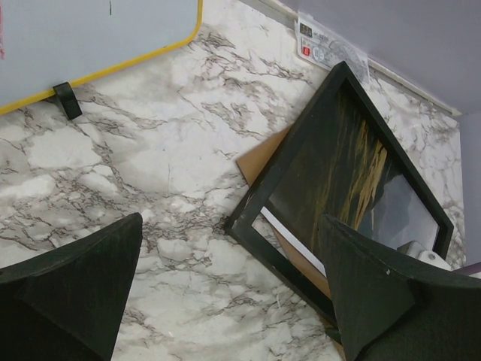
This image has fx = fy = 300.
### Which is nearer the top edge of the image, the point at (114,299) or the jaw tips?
The jaw tips.

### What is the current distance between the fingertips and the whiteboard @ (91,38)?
210mm.

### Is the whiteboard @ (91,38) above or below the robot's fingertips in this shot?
Above.

